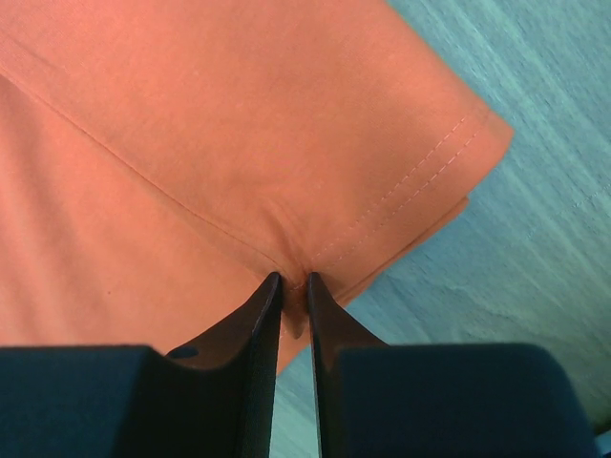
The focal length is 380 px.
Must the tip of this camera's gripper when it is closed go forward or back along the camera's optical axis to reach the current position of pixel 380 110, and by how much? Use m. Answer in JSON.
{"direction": "back", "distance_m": 0.020}

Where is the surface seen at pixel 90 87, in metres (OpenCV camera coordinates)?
(-0.079, -0.052, 0.135)

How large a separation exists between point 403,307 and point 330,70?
98 mm

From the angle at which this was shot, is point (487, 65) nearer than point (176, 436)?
No

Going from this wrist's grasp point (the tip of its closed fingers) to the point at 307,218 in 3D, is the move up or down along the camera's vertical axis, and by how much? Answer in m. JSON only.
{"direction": "up", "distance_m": 0.024}

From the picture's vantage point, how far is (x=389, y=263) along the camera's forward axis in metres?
0.15

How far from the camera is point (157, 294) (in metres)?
0.16

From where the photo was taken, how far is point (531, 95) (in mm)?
129

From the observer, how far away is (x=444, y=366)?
0.03 meters

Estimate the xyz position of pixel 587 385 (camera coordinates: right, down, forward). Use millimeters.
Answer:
(124, 68, 166)

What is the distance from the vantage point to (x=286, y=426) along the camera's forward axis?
0.18 meters

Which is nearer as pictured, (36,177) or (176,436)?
(176,436)

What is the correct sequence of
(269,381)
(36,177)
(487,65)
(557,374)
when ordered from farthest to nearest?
(36,177)
(487,65)
(269,381)
(557,374)

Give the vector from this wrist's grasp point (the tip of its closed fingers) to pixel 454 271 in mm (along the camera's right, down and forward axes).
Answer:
(65, -3, 3)

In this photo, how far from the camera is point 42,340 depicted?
0.566ft

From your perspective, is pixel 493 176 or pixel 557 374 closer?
pixel 557 374

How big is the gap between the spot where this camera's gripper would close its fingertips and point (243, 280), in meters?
0.02

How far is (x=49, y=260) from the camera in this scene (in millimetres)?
159

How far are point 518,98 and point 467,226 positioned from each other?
4.8 centimetres

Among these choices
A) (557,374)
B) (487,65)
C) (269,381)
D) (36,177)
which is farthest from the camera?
(36,177)

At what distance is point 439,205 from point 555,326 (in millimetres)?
77

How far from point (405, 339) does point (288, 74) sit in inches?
4.60

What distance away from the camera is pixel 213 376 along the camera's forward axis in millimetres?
47

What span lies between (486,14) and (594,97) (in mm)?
47

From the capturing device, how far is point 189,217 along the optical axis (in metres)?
0.15

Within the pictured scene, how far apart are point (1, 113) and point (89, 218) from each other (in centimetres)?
4.9

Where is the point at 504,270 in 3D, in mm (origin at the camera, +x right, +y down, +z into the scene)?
(79, 16, 150)
